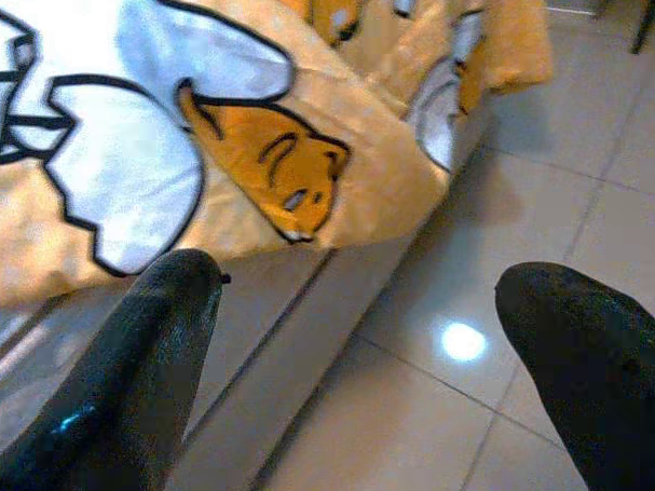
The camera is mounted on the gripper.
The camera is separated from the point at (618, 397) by 7 cm.
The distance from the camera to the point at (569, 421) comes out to 8 cm.
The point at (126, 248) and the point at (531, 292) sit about 24 cm from each other.
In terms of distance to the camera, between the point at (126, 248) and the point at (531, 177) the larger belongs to the point at (531, 177).
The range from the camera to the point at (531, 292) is 9 cm.
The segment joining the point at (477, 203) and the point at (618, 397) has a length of 87 cm.
